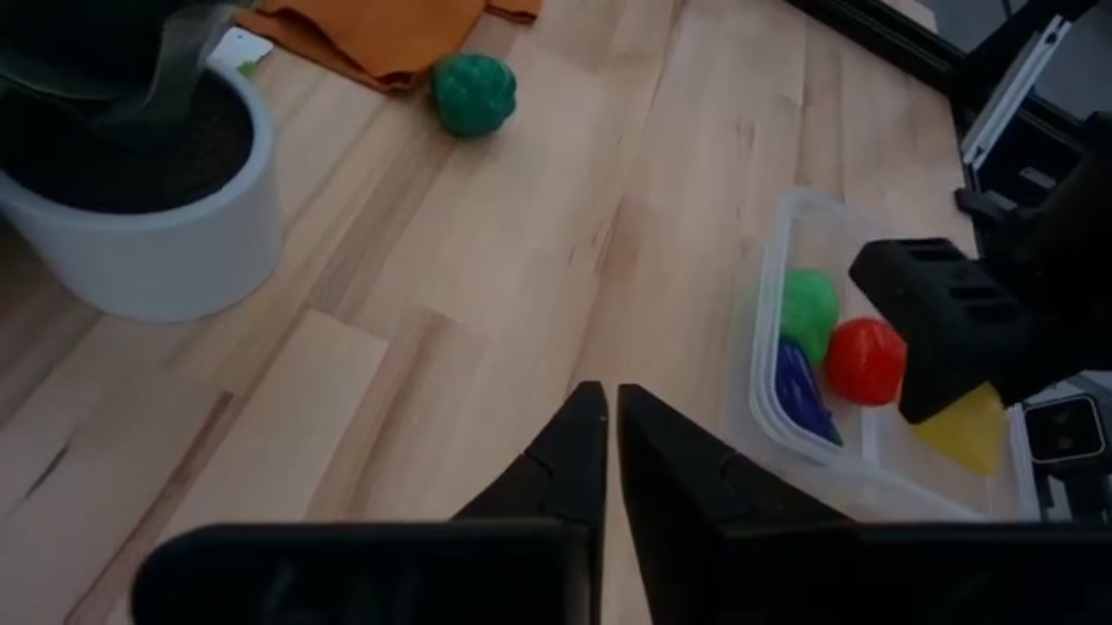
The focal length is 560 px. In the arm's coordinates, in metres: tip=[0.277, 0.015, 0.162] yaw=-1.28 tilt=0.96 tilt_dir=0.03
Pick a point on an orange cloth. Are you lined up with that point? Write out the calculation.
Orange cloth: pixel (376, 40)
Spot straight below the gripper: (449, 559)
Gap right in the image ≈ -0.085 m
Gap up in the image ≈ 0.298 m
Image right, in the arm's axes = (cos(yaw), sin(yaw)) = (cos(-1.28), sin(-1.28)) = (0.287, -0.958)
Image up, in the arm's axes = (-sin(yaw), cos(yaw)) = (0.958, 0.287)
Move = gap right × image right + gap up × image up = -0.085 × (0.287, -0.958) + 0.298 × (0.958, 0.287) = (0.261, 0.167) m
Goal = tip + move = (0.277, 0.015) + (0.261, 0.167) = (0.538, 0.182) m
Distance to move = √(0.261² + 0.167²) = 0.310 m
Lined up (within 0.02 m)? 0.310 ≥ 0.02, so no
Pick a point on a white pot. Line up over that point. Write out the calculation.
White pot: pixel (167, 266)
Spot straight below the gripper: (449, 559)
Gap right in the image ≈ -0.127 m
Gap up in the image ≈ 0.087 m
Image right, in the arm's axes = (cos(yaw), sin(yaw)) = (cos(-1.28), sin(-1.28)) = (0.287, -0.958)
Image up, in the arm's axes = (-sin(yaw), cos(yaw)) = (0.958, 0.287)
Move = gap right × image right + gap up × image up = -0.127 × (0.287, -0.958) + 0.087 × (0.958, 0.287) = (0.047, 0.147) m
Goal = tip + move = (0.277, 0.015) + (0.047, 0.147) = (0.324, 0.162) m
Distance to move = √(0.047² + 0.147²) = 0.154 m
Lined up before moving (within 0.02 m)? 0.154 ≥ 0.02, so no
